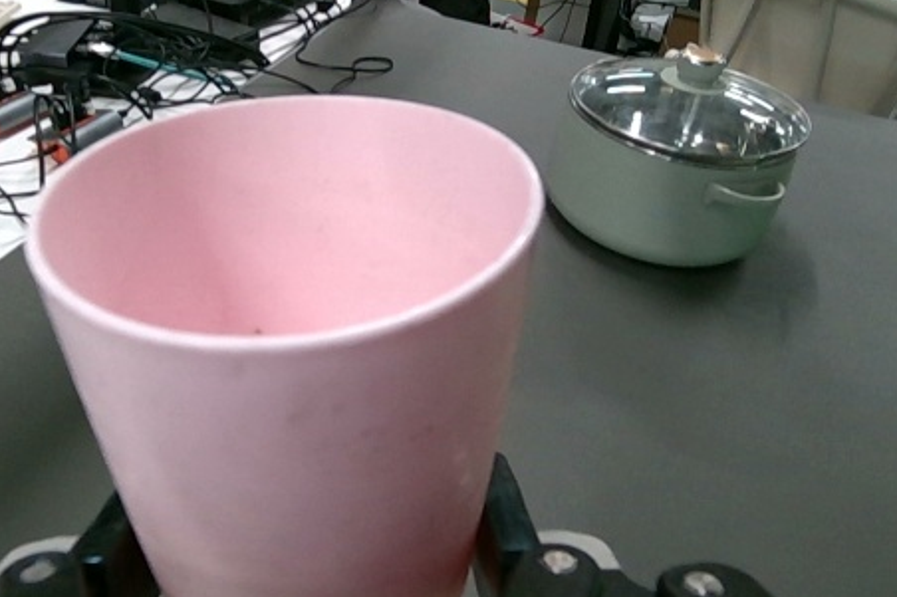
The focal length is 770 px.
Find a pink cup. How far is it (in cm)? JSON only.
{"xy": [296, 348], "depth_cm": 8.0}
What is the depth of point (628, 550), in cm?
53.4
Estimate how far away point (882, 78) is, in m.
1.32
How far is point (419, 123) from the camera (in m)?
0.13
